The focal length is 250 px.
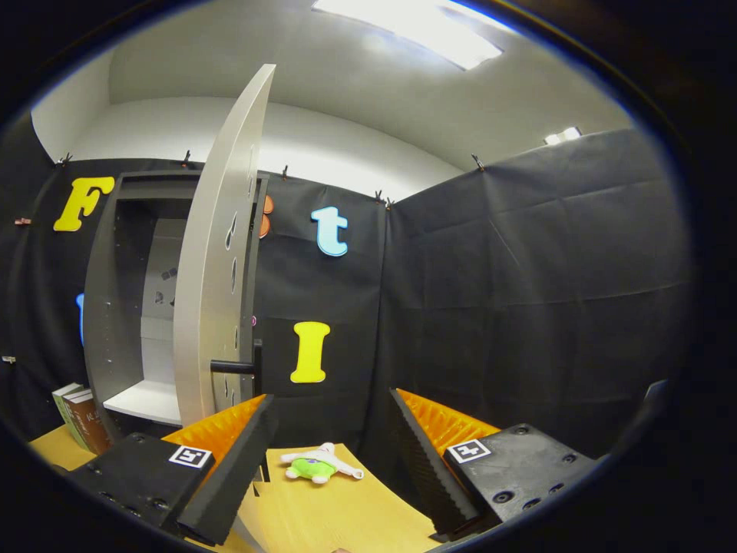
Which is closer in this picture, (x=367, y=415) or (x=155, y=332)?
(x=155, y=332)

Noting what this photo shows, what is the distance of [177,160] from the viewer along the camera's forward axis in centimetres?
66.6

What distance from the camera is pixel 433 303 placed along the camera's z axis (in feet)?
3.286

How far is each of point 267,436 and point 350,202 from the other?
4.319 ft

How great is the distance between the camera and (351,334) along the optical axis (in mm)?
1142

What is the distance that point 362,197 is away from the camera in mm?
1352

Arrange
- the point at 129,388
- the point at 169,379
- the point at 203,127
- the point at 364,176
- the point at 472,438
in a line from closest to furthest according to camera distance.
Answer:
the point at 472,438 → the point at 129,388 → the point at 169,379 → the point at 203,127 → the point at 364,176

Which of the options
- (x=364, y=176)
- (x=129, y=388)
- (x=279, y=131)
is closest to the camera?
(x=129, y=388)

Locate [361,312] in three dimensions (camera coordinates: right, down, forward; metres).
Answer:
(-0.030, 0.198, 1.197)

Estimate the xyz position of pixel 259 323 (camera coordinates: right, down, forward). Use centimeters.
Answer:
(-43.6, 21.9, 91.2)

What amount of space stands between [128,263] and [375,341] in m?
1.127

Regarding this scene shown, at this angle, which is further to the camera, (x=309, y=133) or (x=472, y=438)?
(x=309, y=133)

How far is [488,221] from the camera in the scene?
0.852 metres

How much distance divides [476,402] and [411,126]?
2.326m

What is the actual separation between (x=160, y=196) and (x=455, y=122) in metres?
2.307

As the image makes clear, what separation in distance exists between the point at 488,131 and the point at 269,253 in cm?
228.7

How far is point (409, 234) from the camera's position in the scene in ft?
3.960

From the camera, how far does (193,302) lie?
0.417 feet

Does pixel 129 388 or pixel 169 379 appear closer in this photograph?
pixel 129 388

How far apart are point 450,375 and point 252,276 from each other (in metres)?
0.791

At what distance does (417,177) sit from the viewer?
1.936 m

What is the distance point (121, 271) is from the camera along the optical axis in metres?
0.410

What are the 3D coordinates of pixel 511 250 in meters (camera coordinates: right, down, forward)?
(0.507, -0.102, 0.759)
